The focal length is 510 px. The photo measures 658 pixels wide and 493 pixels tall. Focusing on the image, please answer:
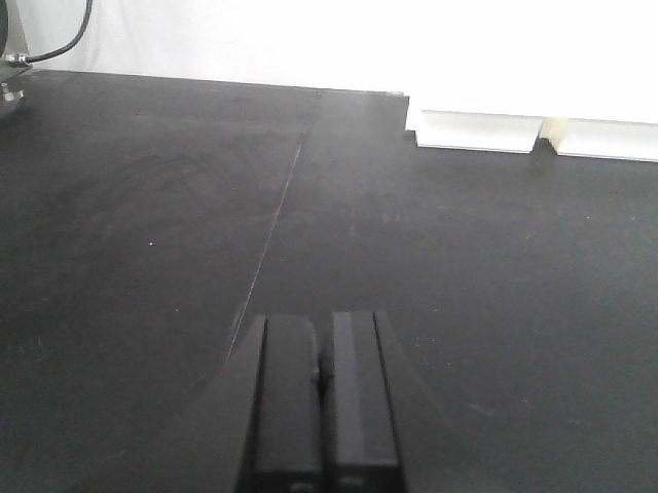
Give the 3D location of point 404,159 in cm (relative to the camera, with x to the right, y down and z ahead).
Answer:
(9.6, -7.1, 56.1)

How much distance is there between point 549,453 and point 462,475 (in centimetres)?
23.8

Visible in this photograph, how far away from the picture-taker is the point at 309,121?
64.8 centimetres

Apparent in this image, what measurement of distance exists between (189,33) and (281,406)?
78.1 centimetres

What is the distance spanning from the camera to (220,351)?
1.025ft

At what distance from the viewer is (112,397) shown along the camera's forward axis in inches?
11.07

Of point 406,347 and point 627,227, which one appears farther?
point 627,227

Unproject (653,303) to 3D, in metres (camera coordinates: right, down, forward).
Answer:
(0.241, 0.057, 0.366)

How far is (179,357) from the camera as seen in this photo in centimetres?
30.7

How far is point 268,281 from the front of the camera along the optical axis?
0.372m

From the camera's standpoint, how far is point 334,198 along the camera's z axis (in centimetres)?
48.0

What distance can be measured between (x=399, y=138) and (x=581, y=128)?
0.197 meters

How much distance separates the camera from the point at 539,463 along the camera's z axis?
0.257m

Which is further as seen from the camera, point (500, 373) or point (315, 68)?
point (315, 68)

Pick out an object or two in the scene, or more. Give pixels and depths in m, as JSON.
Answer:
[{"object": "black desk", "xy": [155, 205], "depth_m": 0.458}]

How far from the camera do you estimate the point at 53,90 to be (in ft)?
2.345

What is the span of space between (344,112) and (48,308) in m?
0.453

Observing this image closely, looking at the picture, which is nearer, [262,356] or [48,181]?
[262,356]
